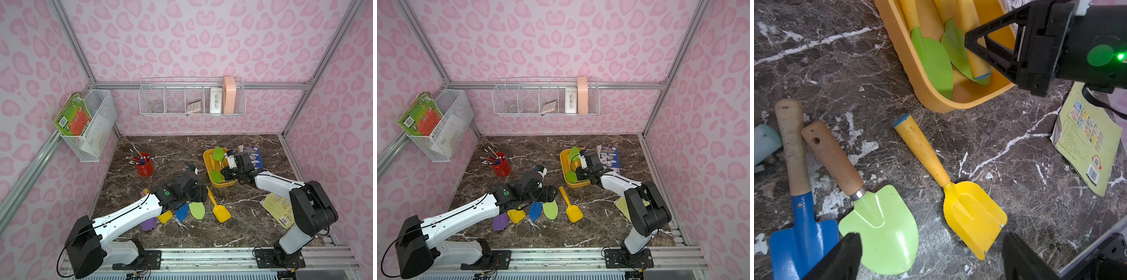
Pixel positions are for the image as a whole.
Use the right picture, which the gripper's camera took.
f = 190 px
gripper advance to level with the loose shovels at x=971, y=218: 4.7 inches
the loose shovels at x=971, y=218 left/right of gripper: right
